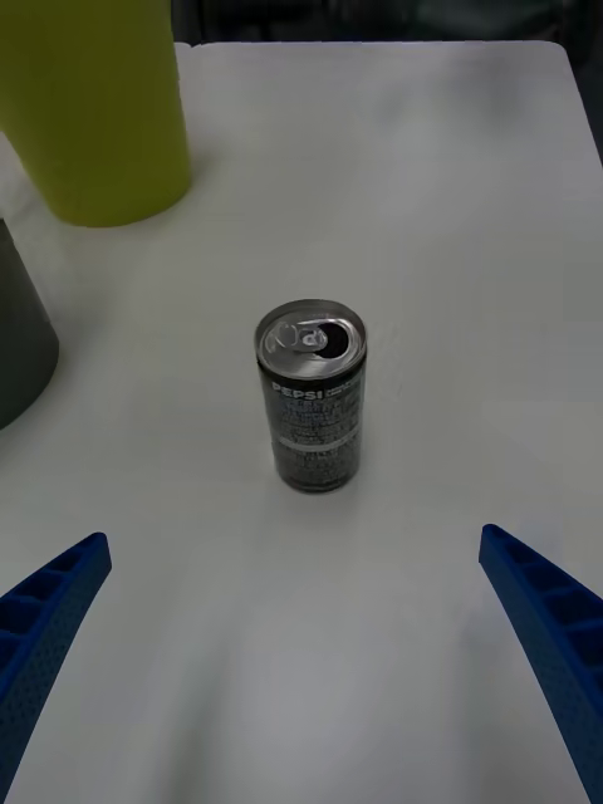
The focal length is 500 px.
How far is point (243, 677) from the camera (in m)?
0.23
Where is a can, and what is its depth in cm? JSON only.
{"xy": [313, 369], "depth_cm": 21.6}
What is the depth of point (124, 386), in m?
0.35
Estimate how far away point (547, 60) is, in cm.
70.0
